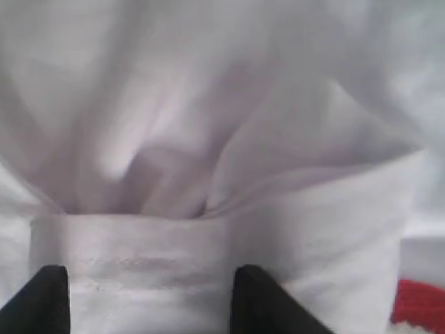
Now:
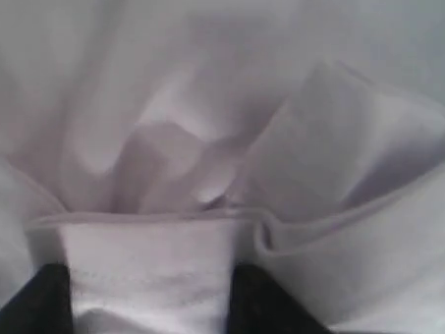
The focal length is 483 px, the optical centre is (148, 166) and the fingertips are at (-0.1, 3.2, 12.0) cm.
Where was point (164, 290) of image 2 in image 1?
[158, 282]
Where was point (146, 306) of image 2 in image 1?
[143, 295]
